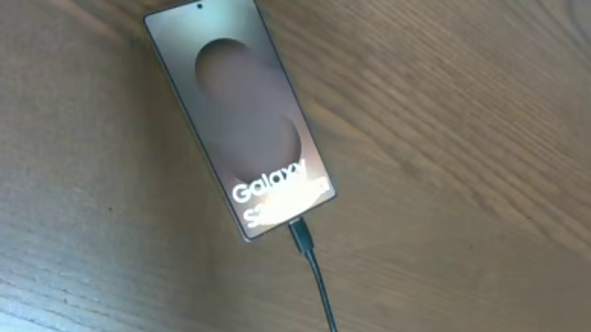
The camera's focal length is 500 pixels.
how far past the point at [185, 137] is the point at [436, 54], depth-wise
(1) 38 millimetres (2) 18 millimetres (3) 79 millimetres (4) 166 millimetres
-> 3
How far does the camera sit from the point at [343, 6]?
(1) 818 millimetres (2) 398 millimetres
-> 2
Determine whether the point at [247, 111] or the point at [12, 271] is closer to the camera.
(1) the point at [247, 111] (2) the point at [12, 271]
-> 2
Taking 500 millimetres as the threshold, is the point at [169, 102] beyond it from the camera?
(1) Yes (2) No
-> 2
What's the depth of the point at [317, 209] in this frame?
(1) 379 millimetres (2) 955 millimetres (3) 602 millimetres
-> 1
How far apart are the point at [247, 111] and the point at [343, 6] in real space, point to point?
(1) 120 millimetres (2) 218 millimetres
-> 1
